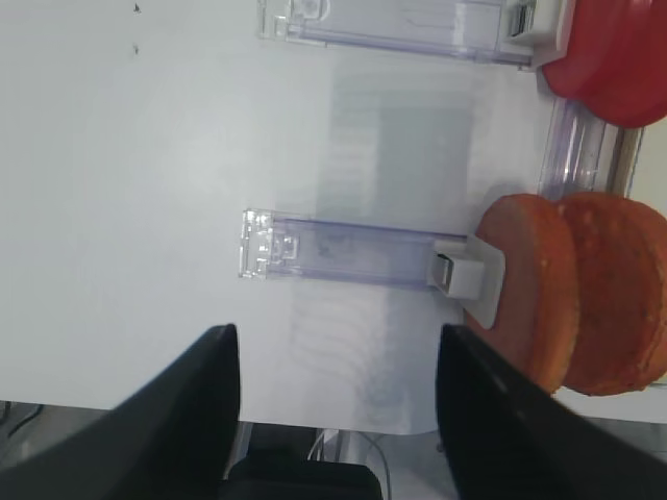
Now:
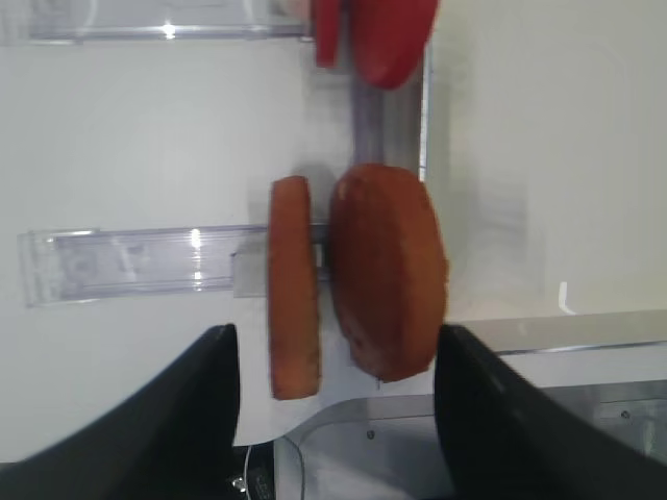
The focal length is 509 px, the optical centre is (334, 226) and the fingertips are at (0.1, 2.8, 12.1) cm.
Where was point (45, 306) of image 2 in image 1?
[251, 278]
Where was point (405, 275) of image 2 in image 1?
[661, 298]
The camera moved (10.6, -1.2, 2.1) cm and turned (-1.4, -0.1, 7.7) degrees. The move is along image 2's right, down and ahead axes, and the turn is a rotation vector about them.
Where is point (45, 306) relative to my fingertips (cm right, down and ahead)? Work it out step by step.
Same point in image 1: (251, 278)
Lens distortion: small
With the camera's turn undone = (251, 278) rotated by (1.4, 0.1, -7.7) degrees = (259, 276)
Parallax in x = 259 - 45 = 214 px
Pixels from centre = 259 - 334 = -75 px
Depth = (focal length * move right - pixels from centre * move ahead) / parallax = (509 * 10.6 - (-75) * 2.1) / 214 = (5395.4 - (-157.5)) / 214 = 5552.9 / 214 = 25.9 cm
Right of the camera: about -14.5 cm
Down from the camera: about 4.0 cm
From the fingertips = (right, down, depth) - fingertips = (-14.5, 4.0, 25.9) - (0.1, 2.8, 12.1) = (-14.6, 1.2, 13.8) cm
Would the fingertips close on that exact spot? no
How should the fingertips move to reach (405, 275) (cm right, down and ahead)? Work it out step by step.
Same point in image 1: (661, 298)
Lens distortion: small
With the camera's turn undone = (661, 298) rotated by (1.4, 0.1, -7.7) degrees = (667, 241)
Parallax in x = 667 - 405 = 262 px
Pixels from centre = 667 - 334 = 333 px
Depth = (focal length * move right - pixels from centre * move ahead) / parallax = (509 * 10.6 - 333 * 2.1) / 262 = (5395.4 - 699.3) / 262 = 4696.1 / 262 = 17.9 cm
Right of the camera = (x - centre x) * depth / focal length = (405 - 334) * 17.9 / 509 = 2.5 cm
Down from the camera = (y - centre y) * depth / focal length = (275 - 226) * 17.9 / 509 = 1.7 cm
From the fingertips = (right, down, depth) - fingertips = (2.5, 1.7, 17.9) - (0.1, 2.8, 12.1) = (2.4, -1.1, 5.8) cm
Would the fingertips close on that exact spot? no
